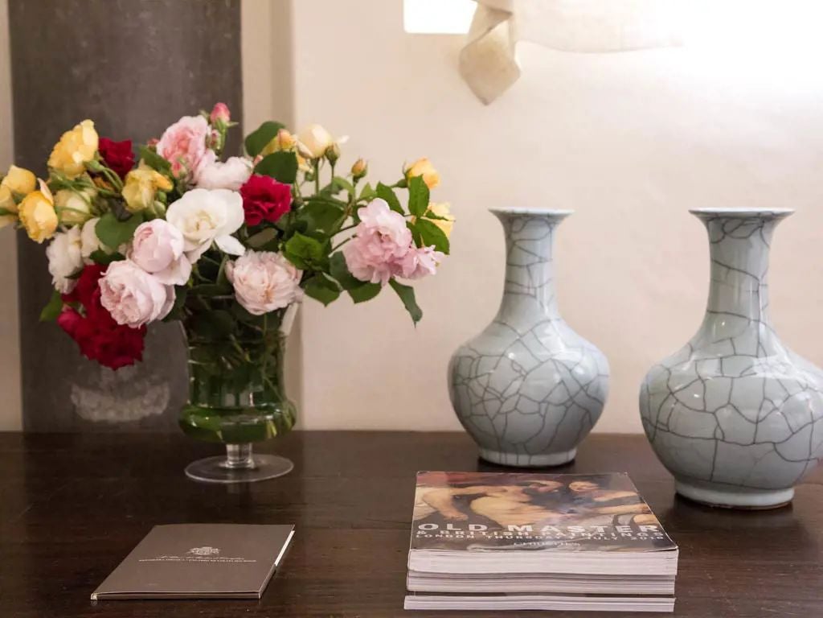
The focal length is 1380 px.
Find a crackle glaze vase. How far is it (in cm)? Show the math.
Position in the image: (527, 359)
Endpoints: (527, 466), (530, 211)
Apparent size = √((530 - 527)² + (466 - 211)²) = 255 px
Actual size ≈ 27.5 cm
Depth = focal length · actual size / apparent size = 1380 · 27.5 / 255 = 148.8 cm
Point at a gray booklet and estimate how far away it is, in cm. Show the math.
Position in the image: (198, 562)
Endpoints: (92, 594), (287, 546)
Apparent size = √((287 - 92)² + (594 - 546)²) = 201 px
Actual size ≈ 17.8 cm
Depth = focal length · actual size / apparent size = 1380 · 17.8 / 201 = 122.2 cm
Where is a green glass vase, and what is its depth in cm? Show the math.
Position in the image: (238, 392)
Endpoints: (236, 318), (236, 481)
Apparent size = 481 - 318 = 163 px
Actual size ≈ 17.2 cm
Depth = focal length · actual size / apparent size = 1380 · 17.2 / 163 = 145.6 cm
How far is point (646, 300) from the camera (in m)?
1.699
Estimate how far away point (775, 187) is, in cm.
167.2
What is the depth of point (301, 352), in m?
1.725
